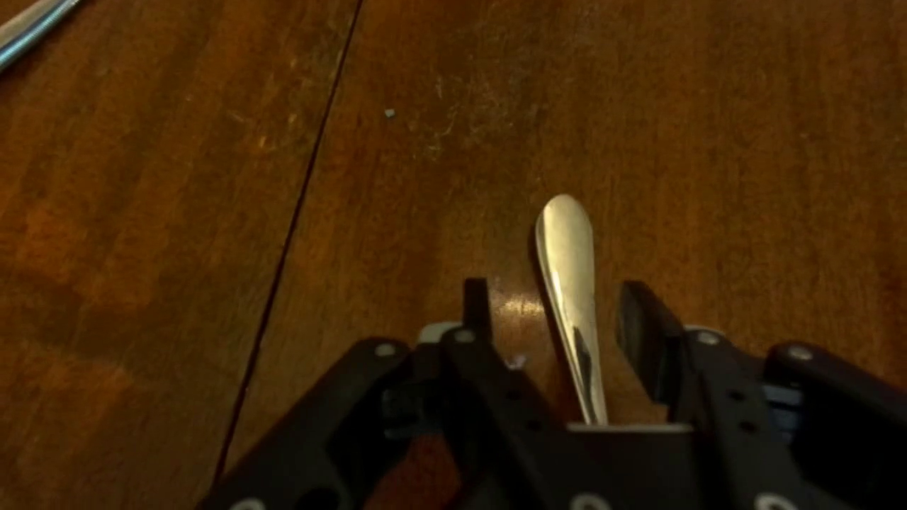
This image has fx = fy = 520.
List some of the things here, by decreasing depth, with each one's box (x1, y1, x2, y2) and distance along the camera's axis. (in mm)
1. silver metal spoon: [0, 0, 81, 72]; 205 mm
2. silver metal spoon: [535, 195, 607, 425]; 198 mm

